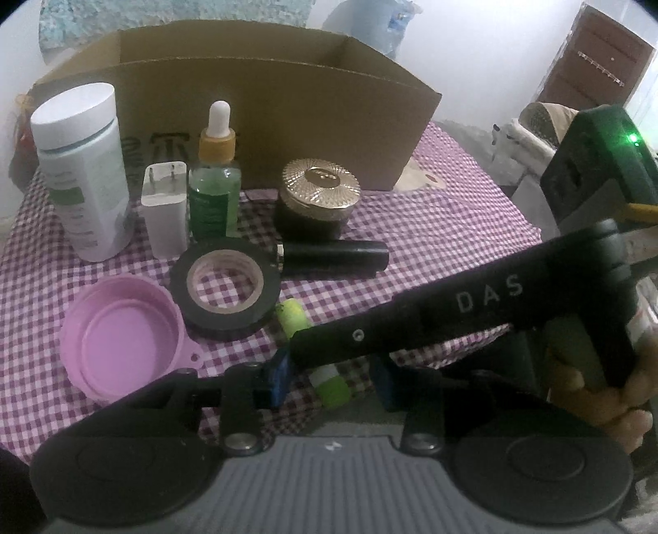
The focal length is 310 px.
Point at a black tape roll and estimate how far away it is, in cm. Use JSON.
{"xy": [238, 321], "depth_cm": 15.9}
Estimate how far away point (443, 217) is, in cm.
29.8
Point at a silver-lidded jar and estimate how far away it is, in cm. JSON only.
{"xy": [318, 192], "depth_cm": 19.5}
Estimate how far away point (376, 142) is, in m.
0.237
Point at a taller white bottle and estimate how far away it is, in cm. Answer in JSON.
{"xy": [87, 206], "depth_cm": 12.9}
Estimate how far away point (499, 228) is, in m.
0.326
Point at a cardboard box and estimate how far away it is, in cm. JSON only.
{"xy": [304, 93], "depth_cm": 18.1}
